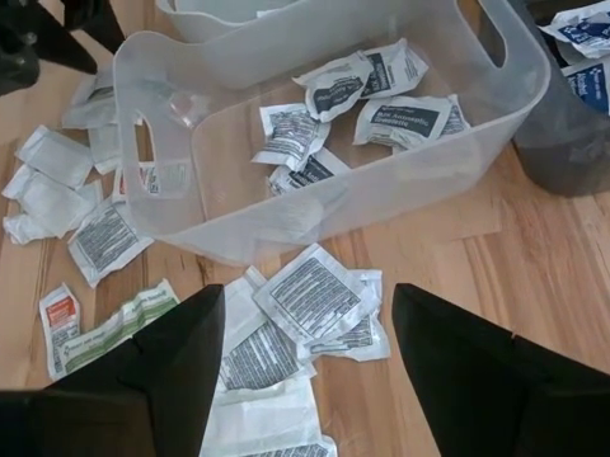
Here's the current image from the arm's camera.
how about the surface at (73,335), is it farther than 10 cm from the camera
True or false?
true
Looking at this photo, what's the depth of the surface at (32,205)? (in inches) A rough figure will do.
About 12 in.
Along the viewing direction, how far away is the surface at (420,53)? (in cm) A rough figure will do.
Approximately 27 cm.
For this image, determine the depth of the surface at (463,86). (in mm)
Roughly 256 mm.
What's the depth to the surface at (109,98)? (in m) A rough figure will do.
Depth: 0.32 m.
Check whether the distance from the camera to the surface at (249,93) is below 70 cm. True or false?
true
